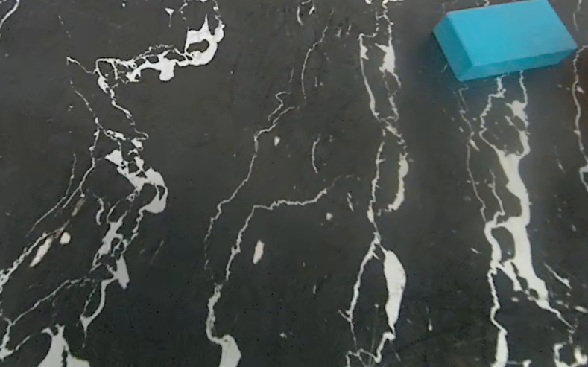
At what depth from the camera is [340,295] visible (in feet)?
0.674

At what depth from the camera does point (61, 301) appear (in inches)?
6.84

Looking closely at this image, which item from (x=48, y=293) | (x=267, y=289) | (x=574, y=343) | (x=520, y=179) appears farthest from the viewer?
(x=520, y=179)

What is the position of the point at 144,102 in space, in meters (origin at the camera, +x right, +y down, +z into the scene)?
(-0.066, -0.033, 0.207)

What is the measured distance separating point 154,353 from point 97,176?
2.57 inches

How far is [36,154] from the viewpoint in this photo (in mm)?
186

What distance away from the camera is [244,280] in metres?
0.196

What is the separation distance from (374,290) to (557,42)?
0.150m

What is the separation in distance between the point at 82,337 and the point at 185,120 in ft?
0.289

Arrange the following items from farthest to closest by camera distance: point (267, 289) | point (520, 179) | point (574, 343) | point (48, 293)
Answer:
point (520, 179), point (574, 343), point (267, 289), point (48, 293)

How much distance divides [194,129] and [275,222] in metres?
0.049

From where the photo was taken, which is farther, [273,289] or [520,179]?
[520,179]

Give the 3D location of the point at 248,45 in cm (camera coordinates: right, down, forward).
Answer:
(-2.3, -6.1, 23.1)

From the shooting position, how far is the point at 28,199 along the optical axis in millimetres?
180

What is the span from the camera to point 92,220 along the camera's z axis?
0.185 meters

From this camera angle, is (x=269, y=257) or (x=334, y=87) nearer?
(x=269, y=257)

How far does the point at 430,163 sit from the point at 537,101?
71 mm

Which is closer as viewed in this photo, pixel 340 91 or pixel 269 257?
pixel 269 257

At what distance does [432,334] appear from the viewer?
21.1 centimetres

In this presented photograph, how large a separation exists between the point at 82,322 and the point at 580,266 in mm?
201

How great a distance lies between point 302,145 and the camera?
0.728 feet

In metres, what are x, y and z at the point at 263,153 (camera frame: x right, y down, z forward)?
(-0.015, -0.013, 0.215)

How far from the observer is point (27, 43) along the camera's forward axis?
7.85 inches
